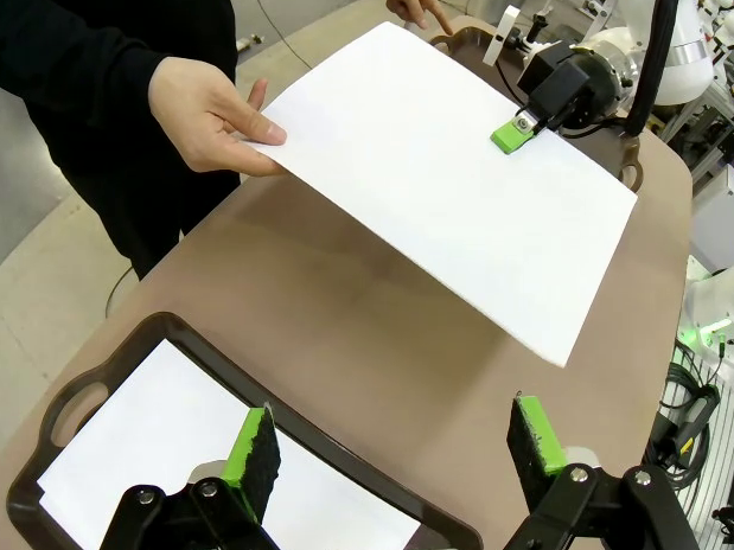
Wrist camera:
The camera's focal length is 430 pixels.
Operator: does the camera sit more than 0.1 m from the point at (209, 100)
Robot: Yes.
Operator: Can you tell how far the point at (115, 446) is from the camera? Answer in m.
Robot: 0.334
Operator: Let me check the distance from the point at (527, 448) to the point at (247, 281). Answer in m.
Robot: 0.369
Operator: Looking at this photo, what's the depth of the point at (387, 32)? Answer in m.
Robot: 0.360
Operator: How far is the point at (370, 97) from me, looking through this camera? Answer in m.
Robot: 0.330
Operator: Please tell me the depth of the point at (112, 250) as seen from the camera. Answer in m.
Robot: 1.415
Operator: depth from camera for the point at (527, 448)
Answer in m.
Robot: 0.112
